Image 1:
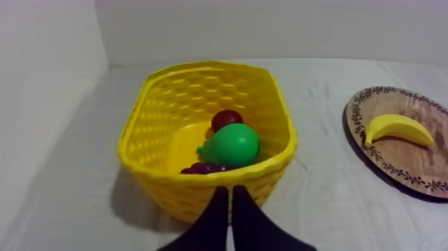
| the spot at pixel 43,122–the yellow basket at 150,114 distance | 24.4 cm. |
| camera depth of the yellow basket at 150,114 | 34.9 cm. |
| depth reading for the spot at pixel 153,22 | 60.3 cm. |
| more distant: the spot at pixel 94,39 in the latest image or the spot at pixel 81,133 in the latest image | The spot at pixel 94,39 in the latest image. |
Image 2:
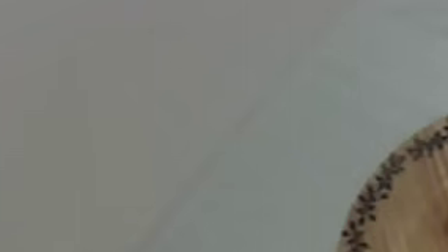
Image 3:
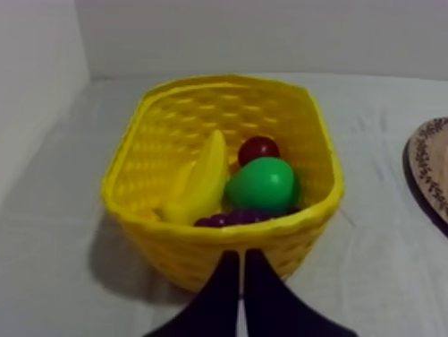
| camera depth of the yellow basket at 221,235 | 21.5 cm. |
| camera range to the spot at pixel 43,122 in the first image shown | 39.9 cm. |
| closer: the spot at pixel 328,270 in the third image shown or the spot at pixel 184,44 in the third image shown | The spot at pixel 328,270 in the third image shown. |
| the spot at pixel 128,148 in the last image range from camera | 30.6 cm. |
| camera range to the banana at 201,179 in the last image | 34.4 cm. |
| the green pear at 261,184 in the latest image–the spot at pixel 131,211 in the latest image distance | 12.0 cm. |
